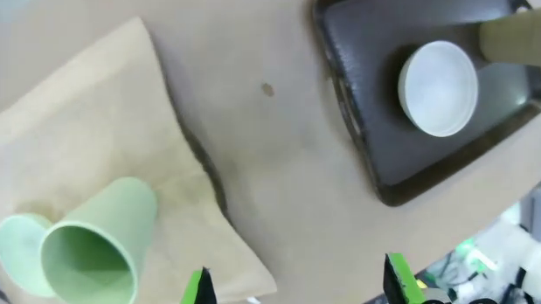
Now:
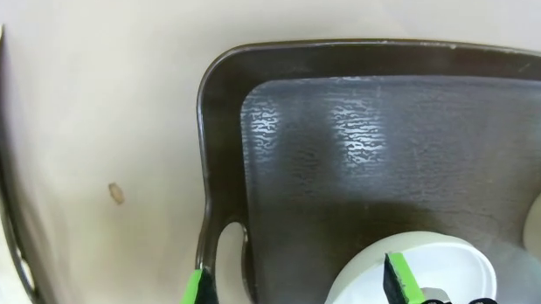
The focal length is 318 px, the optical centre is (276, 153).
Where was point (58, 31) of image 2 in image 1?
[198, 7]
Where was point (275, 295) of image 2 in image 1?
[369, 119]
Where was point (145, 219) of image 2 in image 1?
[288, 99]
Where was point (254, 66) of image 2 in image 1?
out of view
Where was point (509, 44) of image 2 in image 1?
out of view
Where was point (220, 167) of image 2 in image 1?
[329, 47]
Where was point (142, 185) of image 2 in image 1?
[282, 78]
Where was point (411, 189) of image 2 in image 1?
[409, 40]
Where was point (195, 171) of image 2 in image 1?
[310, 60]
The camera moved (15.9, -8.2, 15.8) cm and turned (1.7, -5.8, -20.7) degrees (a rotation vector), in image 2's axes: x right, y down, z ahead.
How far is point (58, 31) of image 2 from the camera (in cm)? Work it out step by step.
In image 1: (198, 7)
Lens distortion: too large to triangulate
Depth by eye ≈ 17.4 cm
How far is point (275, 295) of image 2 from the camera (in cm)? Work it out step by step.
In image 1: (369, 119)
Lens distortion: too large to triangulate
Depth by eye ≈ 21.0 cm
